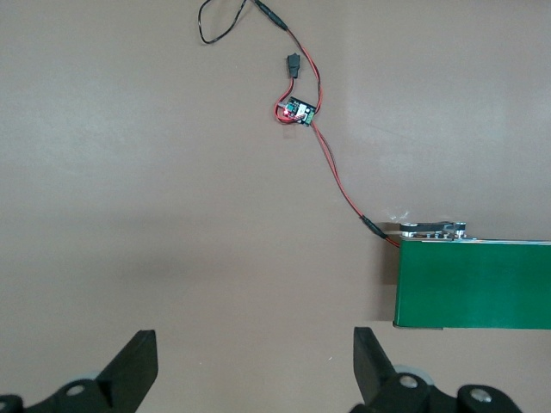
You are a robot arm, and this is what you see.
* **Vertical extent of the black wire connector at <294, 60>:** 15 mm.
